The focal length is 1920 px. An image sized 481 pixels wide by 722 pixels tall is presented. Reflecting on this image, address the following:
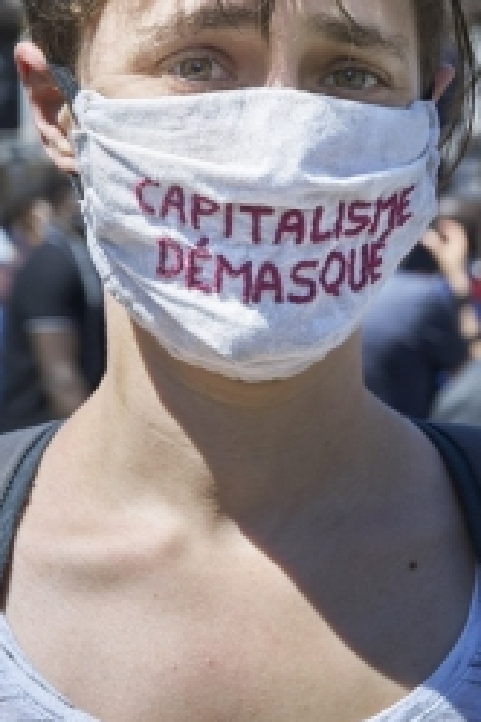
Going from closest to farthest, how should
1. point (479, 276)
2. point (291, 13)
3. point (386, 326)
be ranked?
point (291, 13) < point (386, 326) < point (479, 276)

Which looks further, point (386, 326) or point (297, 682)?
point (386, 326)

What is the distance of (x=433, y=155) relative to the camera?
1536 millimetres

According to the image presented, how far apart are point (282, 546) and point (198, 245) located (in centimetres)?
24

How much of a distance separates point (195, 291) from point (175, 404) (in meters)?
0.09

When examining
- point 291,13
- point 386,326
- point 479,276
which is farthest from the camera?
point 479,276

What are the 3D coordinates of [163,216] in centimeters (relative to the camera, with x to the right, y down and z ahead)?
(-6, -11, 144)

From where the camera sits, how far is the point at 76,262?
206 inches

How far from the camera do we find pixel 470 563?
1.47m

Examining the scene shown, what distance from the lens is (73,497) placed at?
4.91ft

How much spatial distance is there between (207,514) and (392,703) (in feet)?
0.64

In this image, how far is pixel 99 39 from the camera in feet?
4.81

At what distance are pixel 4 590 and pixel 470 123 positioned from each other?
0.59 m

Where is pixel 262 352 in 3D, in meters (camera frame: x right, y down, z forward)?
(0.02, -0.01, 1.41)

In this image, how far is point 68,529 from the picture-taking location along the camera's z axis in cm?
148

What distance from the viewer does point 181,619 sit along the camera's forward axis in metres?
1.43

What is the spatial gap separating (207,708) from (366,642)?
13cm

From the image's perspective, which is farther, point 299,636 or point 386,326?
point 386,326

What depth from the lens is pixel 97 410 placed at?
5.02 ft

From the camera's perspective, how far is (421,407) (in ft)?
16.5

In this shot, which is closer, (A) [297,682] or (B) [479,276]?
(A) [297,682]

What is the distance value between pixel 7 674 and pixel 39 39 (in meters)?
0.50

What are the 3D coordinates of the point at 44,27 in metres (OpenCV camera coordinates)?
(-0.16, -0.26, 1.52)
